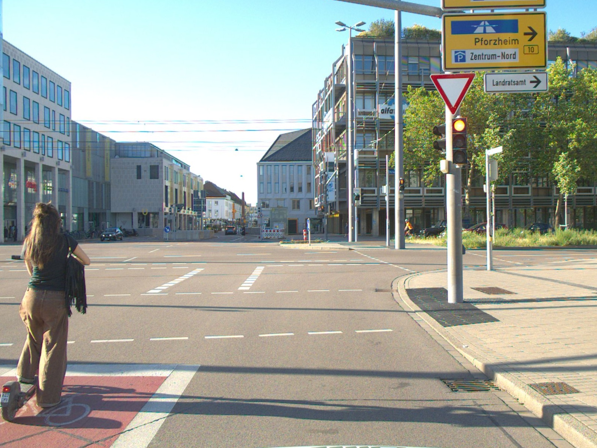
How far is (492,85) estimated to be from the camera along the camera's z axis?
35.7ft

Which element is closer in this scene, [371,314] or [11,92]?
[371,314]

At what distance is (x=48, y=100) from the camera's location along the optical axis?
79971mm

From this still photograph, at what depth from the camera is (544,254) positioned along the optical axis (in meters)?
25.2

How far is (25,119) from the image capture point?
239 feet

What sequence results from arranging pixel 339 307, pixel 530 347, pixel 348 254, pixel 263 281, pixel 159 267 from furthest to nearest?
pixel 348 254 → pixel 159 267 → pixel 263 281 → pixel 339 307 → pixel 530 347

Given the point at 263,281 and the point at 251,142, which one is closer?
the point at 263,281

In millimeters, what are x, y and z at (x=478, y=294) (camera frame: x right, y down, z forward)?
(3711, 1377, 12368)

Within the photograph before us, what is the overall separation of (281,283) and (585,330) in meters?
8.20

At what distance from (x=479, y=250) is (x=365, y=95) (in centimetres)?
4158

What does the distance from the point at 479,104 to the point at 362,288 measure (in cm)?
5001

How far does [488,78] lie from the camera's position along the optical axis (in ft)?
35.8

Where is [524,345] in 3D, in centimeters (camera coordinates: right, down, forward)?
(272, 139, 720)

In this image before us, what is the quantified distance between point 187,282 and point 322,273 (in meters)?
4.29

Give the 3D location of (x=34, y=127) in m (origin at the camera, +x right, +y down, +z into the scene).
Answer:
(-32.07, -11.23, 75.39)

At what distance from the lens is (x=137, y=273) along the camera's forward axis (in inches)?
703

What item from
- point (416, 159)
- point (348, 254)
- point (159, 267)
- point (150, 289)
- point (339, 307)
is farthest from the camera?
point (416, 159)

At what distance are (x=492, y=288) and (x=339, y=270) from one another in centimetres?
618

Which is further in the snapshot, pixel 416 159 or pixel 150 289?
pixel 416 159

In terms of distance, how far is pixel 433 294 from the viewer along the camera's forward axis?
1232cm

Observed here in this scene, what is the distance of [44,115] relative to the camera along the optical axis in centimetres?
7843

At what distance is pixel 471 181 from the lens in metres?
61.9

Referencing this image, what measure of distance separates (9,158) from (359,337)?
7054cm
